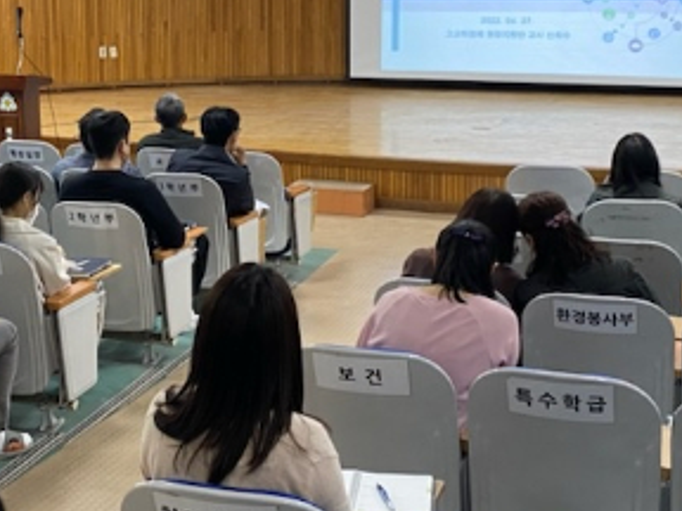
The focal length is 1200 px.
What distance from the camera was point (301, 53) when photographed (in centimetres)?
1446

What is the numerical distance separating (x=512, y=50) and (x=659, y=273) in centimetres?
823

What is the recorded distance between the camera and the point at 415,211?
375 inches

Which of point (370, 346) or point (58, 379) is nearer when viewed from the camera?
point (370, 346)

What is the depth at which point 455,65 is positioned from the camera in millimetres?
13043

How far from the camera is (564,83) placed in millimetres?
12823

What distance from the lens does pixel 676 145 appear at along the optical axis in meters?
9.96

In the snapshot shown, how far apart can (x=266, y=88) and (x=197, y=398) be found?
11.8m

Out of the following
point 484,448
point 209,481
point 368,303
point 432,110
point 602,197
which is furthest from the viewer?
point 432,110

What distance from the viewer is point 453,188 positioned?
939cm

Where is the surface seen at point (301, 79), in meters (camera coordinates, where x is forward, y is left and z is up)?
(14.52, 0.48, 2.15)

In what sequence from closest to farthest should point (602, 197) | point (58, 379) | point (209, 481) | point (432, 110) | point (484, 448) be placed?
point (209, 481) < point (484, 448) < point (58, 379) < point (602, 197) < point (432, 110)

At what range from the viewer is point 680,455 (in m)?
2.97

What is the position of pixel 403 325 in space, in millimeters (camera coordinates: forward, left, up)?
(3453, -171, -192)

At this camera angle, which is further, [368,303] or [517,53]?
[517,53]

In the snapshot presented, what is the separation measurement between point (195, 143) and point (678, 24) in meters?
6.80

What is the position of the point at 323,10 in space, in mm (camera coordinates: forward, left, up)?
(14310, 212, 2948)

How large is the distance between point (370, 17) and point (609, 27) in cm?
266

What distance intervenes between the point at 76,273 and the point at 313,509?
2.89m

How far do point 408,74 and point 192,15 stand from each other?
9.51ft

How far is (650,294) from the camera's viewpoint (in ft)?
13.4

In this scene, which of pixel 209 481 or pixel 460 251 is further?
pixel 460 251

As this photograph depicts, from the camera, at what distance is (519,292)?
3951 millimetres
